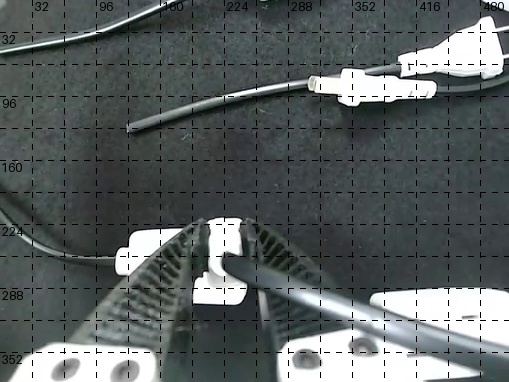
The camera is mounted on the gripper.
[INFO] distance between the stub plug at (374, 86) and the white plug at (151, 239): 11 centimetres.
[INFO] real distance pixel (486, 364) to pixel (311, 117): 12 centimetres.
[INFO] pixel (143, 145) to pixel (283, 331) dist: 12 centimetres.
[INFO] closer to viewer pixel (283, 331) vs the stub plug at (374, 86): Pixel (283, 331).
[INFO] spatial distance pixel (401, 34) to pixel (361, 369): 15 centimetres.
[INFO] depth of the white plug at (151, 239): 14 centimetres.
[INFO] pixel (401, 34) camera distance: 17 centimetres.
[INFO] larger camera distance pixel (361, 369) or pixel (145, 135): Pixel (145, 135).
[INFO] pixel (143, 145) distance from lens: 17 centimetres.
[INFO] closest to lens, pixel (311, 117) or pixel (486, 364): Pixel (486, 364).
